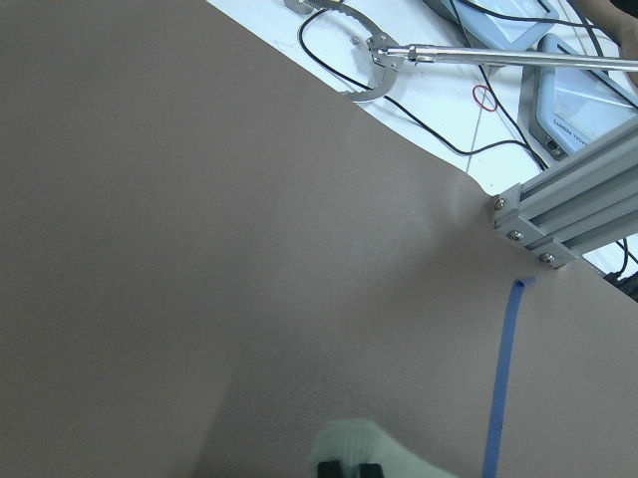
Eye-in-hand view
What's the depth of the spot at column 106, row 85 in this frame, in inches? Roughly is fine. 10 in
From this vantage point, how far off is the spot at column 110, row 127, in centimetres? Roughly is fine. 24 cm
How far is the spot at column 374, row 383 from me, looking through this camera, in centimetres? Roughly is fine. 25 cm
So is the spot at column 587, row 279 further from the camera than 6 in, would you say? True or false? true
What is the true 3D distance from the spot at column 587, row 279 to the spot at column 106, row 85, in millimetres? 376 mm
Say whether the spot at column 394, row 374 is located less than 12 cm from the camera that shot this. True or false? false
